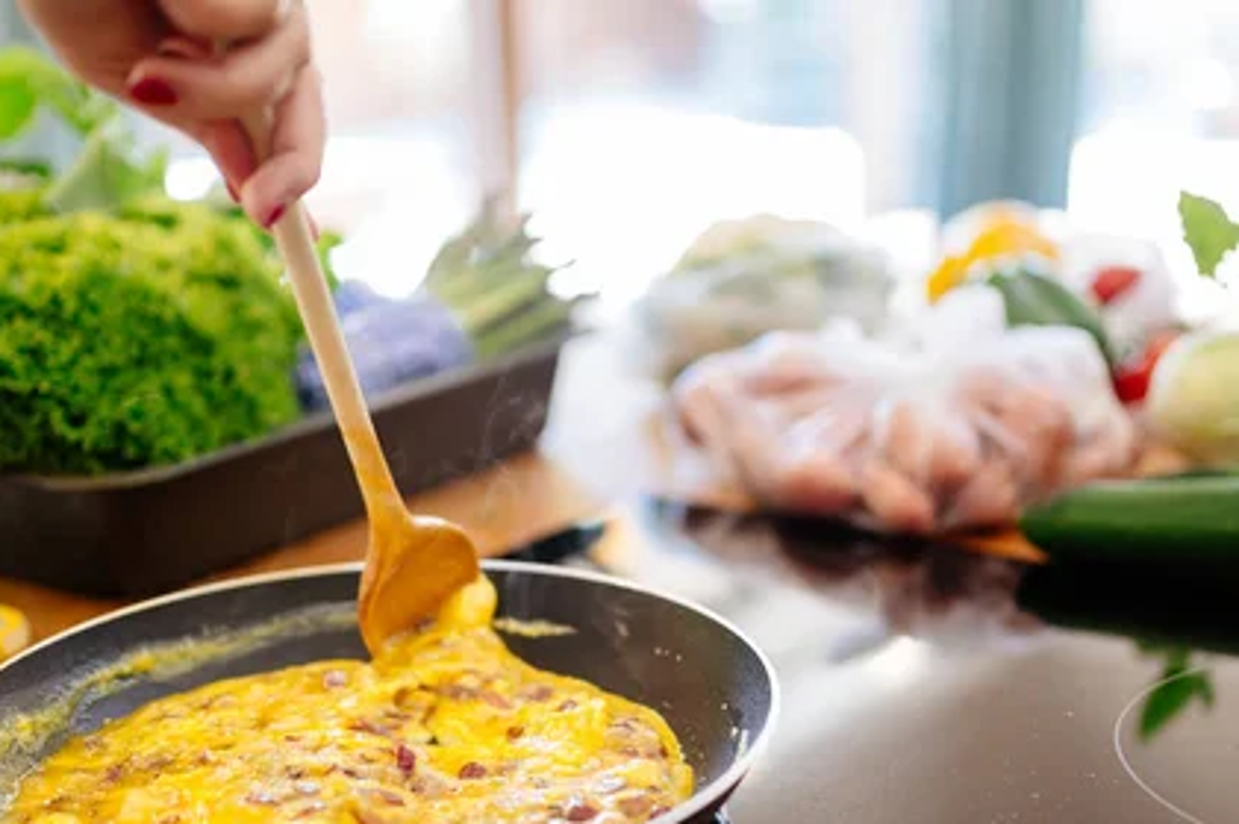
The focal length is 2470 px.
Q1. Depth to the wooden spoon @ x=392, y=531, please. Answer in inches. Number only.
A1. 36.0

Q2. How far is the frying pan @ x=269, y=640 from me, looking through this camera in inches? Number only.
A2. 37.3

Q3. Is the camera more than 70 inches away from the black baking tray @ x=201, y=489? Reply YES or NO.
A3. NO

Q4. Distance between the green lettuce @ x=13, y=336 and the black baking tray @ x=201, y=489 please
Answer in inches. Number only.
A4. 3.9

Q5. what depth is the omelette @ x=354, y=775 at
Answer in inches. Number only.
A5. 31.6

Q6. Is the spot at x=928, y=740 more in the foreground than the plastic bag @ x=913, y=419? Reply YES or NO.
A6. YES

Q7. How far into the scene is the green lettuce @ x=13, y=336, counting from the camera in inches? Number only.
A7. 39.2

